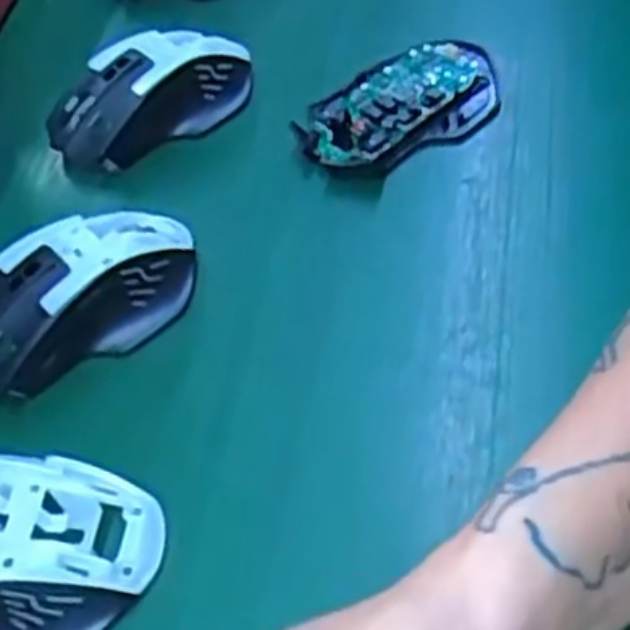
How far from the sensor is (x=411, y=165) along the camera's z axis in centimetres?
49.3

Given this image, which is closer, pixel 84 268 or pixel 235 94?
pixel 84 268

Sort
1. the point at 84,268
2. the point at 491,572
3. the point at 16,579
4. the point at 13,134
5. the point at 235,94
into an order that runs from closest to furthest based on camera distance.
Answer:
the point at 491,572 < the point at 16,579 < the point at 84,268 < the point at 235,94 < the point at 13,134

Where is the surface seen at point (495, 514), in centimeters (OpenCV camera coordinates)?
(5.1, 5.6, 29.0)

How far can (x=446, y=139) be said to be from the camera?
0.50m

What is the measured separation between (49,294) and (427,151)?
19.2 centimetres

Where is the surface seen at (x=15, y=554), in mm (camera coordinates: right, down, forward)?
(-103, 82, 367)

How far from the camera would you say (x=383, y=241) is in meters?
0.47

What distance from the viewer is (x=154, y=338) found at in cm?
45.7

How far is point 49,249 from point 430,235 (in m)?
0.17

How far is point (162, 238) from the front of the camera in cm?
46.8

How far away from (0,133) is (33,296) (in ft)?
0.81

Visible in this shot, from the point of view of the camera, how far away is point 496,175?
47.9 cm

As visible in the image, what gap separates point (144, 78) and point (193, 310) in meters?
0.14

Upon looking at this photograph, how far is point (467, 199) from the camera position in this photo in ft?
1.56

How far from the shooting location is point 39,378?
1.445 feet

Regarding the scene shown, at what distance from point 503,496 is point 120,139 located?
311mm

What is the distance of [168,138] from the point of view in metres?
0.53

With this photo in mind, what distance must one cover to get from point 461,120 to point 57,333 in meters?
0.22

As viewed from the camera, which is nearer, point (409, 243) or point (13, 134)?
point (409, 243)

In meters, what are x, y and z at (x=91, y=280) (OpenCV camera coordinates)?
(-0.094, -0.015, 0.439)

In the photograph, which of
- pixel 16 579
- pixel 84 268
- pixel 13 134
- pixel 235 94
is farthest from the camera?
pixel 13 134

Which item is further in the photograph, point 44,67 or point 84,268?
point 44,67
